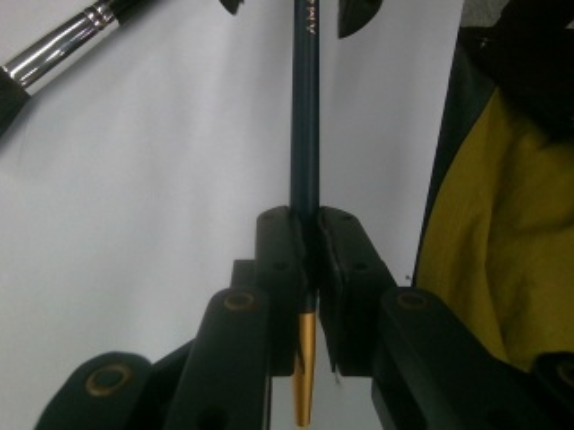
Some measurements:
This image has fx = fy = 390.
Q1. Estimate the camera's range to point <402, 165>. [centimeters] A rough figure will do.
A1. I'd say 18 centimeters.

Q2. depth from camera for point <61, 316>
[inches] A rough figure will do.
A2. 6 inches, roughly.

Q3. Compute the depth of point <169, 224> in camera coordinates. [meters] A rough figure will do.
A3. Point <169, 224> sits about 0.15 meters away.

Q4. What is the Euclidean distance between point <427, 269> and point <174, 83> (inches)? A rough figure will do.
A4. I'd say 7 inches.

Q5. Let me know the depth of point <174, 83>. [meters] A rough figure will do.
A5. Looks like 0.16 meters.

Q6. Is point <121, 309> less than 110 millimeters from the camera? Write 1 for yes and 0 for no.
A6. 0

